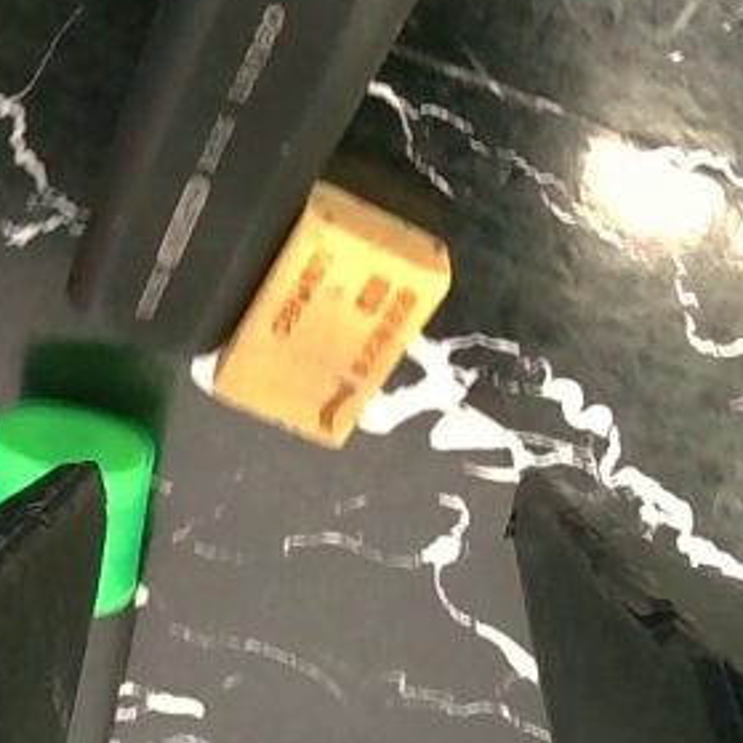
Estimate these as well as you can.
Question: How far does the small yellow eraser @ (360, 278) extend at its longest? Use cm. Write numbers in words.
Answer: four centimetres

